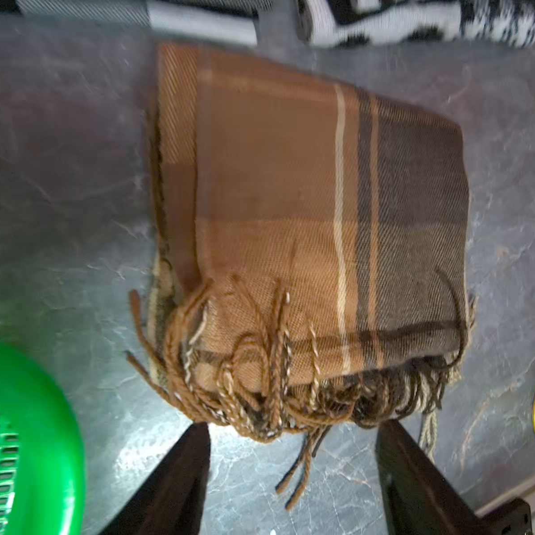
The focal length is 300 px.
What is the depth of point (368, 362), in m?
0.227
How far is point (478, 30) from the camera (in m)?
0.316
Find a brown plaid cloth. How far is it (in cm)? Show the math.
Pixel: (310, 190)
Endpoints: (295, 431), (320, 79)
Size in the image = sqrt((320 - 295)^2 + (431 - 79)^2) = 353 px
True size ≈ 25.4 cm
Distance from the camera = focal length * true size / size in the image = 300 * 25.4 / 353 = 21.6 cm
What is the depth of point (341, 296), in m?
0.230
